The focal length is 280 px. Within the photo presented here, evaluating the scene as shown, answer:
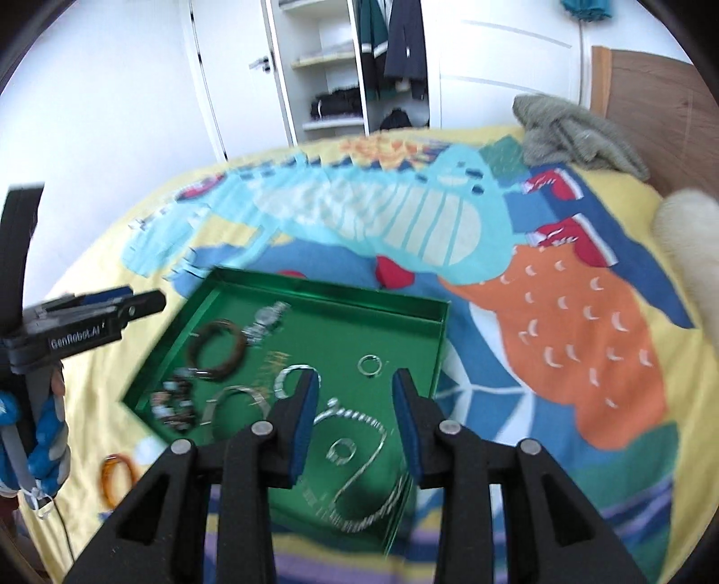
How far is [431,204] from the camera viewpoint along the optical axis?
0.41m

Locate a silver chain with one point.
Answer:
(359,471)

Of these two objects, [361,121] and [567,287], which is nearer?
[567,287]

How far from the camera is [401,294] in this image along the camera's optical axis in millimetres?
257

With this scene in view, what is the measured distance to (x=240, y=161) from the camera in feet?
2.75

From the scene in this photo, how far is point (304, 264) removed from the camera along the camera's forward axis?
34.9 centimetres

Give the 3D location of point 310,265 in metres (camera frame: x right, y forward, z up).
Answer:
(-0.058, 0.345, 0.047)

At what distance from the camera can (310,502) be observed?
0.553 ft

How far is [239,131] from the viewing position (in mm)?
1733

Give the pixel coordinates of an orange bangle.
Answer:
[117, 478]

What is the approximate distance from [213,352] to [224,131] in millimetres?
2326

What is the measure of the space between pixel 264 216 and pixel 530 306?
44.0 cm

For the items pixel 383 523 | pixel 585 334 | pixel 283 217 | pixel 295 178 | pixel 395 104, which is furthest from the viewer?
pixel 395 104

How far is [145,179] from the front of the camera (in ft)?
4.64

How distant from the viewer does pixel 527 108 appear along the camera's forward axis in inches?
17.65

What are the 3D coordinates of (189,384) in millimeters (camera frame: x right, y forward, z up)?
(-176, 244, -87)

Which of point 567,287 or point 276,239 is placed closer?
point 567,287

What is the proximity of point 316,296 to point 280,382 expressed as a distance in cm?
10.4

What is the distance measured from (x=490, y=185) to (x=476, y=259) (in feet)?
0.82
